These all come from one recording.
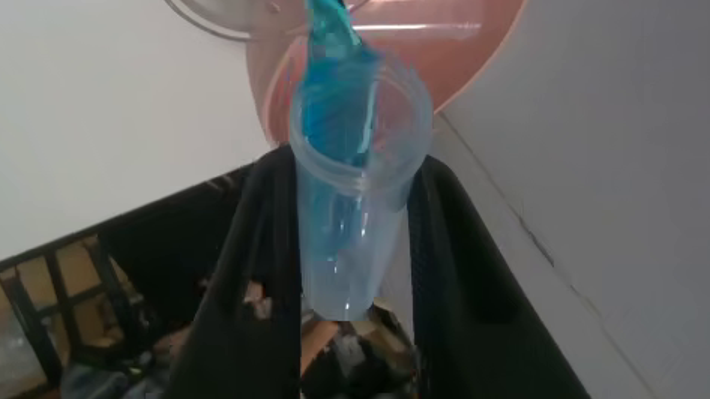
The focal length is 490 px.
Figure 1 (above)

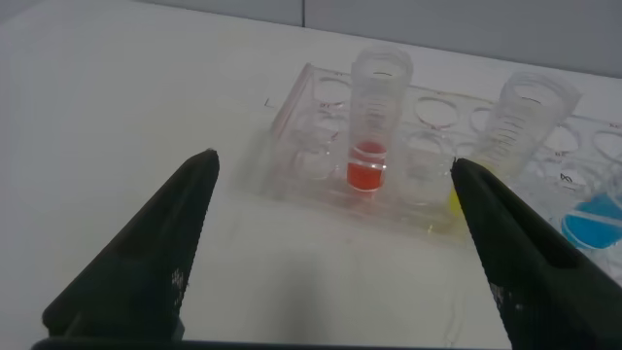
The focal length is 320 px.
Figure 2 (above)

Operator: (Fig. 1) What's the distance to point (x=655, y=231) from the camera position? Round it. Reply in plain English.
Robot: The z-distance from the camera to point (x=655, y=231) is 0.32 metres.
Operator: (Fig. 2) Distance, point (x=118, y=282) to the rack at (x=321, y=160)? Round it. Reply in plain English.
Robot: From point (x=118, y=282) to the rack at (x=321, y=160) it is 0.22 metres.
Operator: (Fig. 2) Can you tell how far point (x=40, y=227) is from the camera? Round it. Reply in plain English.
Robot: From where the picture was taken, point (x=40, y=227) is about 0.25 metres away.
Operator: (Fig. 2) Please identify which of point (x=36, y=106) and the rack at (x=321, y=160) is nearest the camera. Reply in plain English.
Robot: Checking point (x=36, y=106) against the rack at (x=321, y=160), the one with less depth is the rack at (x=321, y=160).
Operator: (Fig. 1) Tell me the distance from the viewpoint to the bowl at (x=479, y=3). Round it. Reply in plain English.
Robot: The distance between the lens and the bowl at (x=479, y=3) is 0.27 metres.
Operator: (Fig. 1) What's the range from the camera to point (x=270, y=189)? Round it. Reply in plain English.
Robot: The depth of point (x=270, y=189) is 0.11 metres.
